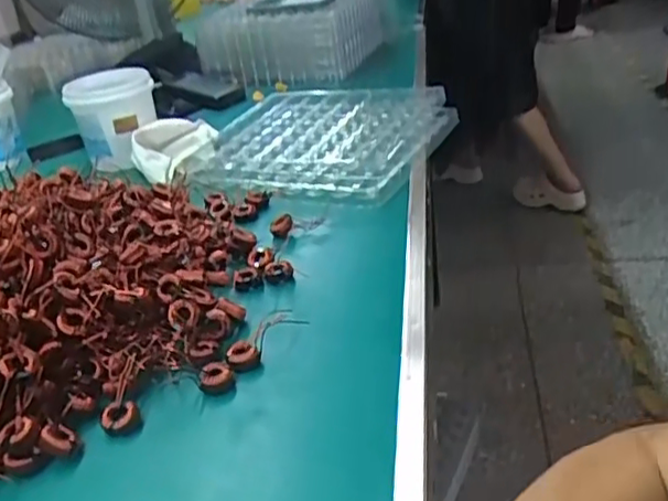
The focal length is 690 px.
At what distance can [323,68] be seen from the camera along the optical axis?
118.0 centimetres

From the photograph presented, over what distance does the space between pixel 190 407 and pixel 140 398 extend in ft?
0.13

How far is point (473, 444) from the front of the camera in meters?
1.25

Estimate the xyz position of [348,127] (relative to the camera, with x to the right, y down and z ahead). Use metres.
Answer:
(0.021, -0.170, 0.953)

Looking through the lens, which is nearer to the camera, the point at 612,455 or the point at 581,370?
the point at 612,455

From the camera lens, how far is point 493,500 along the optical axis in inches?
49.08

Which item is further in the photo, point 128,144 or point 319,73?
point 319,73

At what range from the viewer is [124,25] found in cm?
152.9

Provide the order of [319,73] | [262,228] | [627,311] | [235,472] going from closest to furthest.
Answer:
[235,472]
[262,228]
[319,73]
[627,311]

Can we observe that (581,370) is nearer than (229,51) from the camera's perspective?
No

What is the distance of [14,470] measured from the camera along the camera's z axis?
474mm

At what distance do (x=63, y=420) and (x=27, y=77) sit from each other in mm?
1136

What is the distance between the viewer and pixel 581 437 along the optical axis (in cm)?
140.4

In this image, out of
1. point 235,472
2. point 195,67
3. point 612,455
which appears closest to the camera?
point 612,455

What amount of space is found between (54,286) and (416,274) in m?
0.30

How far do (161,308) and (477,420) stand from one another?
32.85 inches

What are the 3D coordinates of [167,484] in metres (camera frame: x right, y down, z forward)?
(-0.110, 0.155, 0.456)

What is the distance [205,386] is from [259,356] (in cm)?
4.8

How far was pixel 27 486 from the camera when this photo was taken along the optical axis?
46.6 cm

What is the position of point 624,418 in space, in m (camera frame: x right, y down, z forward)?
(0.611, 0.353, 1.449)

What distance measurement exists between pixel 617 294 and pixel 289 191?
1.24 m

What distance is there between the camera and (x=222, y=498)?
0.44 meters

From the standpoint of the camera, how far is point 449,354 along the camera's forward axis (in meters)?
1.48
